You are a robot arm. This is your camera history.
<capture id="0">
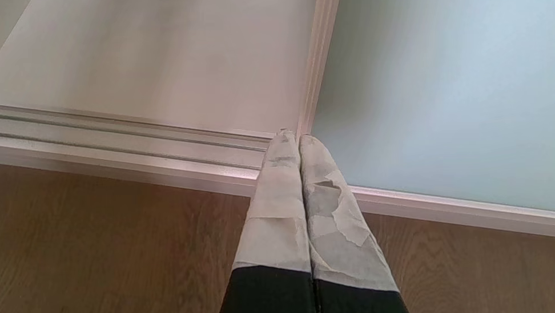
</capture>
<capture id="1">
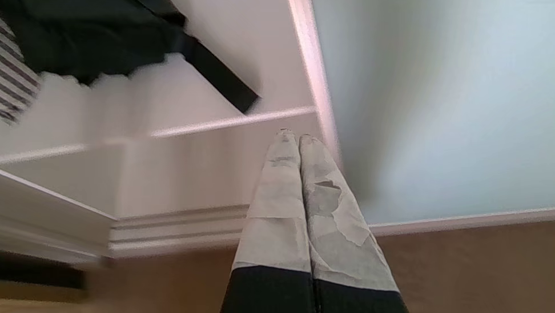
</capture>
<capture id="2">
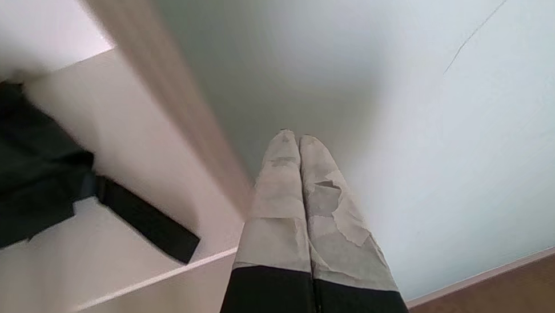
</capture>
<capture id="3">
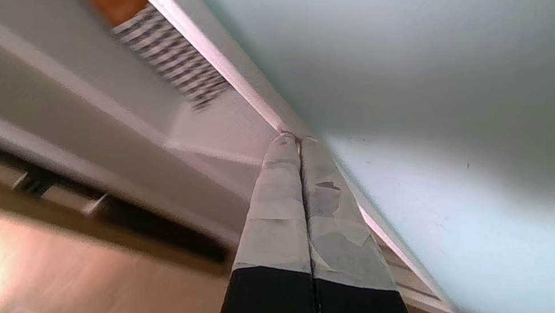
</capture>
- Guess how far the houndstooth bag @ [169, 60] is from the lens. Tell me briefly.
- 24.1 inches, roughly.
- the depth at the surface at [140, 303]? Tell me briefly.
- Looks like 50.7 inches.
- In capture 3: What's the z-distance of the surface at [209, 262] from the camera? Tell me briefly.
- Roughly 47.3 inches.
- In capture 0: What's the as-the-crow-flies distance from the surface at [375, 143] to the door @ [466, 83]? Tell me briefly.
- It's about 6.8 inches.
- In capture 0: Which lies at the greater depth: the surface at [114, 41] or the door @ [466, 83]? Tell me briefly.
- The surface at [114, 41] is deeper.
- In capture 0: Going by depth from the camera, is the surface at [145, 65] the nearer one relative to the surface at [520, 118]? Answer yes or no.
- no
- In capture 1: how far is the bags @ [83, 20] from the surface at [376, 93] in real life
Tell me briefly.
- Estimated: 18.1 inches.
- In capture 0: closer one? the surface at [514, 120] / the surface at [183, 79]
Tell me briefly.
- Pretty sure it's the surface at [514, 120].
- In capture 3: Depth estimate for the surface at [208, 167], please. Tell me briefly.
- The camera is 34.3 inches from the surface at [208, 167].
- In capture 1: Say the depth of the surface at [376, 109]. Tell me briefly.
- Approximately 19.1 inches.
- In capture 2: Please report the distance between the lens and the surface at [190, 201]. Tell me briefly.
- 22.0 inches or so.
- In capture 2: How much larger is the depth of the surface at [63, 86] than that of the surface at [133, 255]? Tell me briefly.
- My estimate is 9.0 inches.
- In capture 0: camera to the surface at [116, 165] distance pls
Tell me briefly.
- I'd estimate 30.7 inches.
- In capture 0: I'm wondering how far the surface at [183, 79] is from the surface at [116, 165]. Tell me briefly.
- I'd say 9.9 inches.
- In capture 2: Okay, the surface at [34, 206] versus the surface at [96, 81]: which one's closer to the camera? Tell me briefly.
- The surface at [34, 206] is closer to the camera.
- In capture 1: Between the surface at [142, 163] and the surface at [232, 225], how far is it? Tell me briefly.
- Looks like 16.0 inches.
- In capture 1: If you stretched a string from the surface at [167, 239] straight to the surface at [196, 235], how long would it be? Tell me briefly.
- That's roughly 3.8 inches.
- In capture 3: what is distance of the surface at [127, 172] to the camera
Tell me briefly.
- 27.9 inches.
